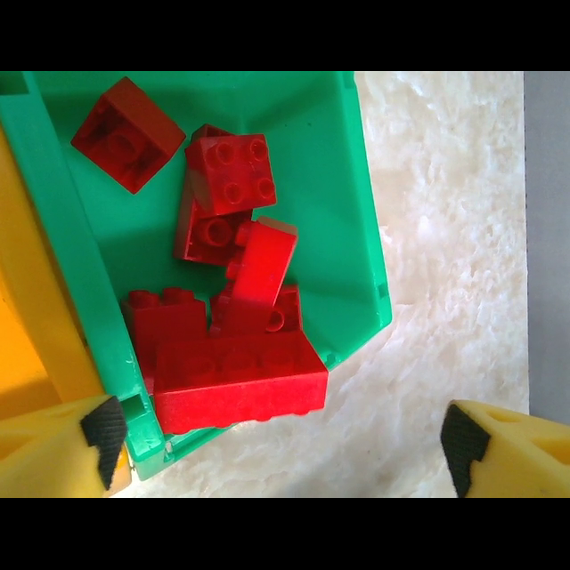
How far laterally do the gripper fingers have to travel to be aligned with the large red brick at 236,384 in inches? 0.6 left
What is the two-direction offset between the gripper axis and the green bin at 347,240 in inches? 1.1 right, then 0.9 up
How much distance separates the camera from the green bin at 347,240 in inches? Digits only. 6.0
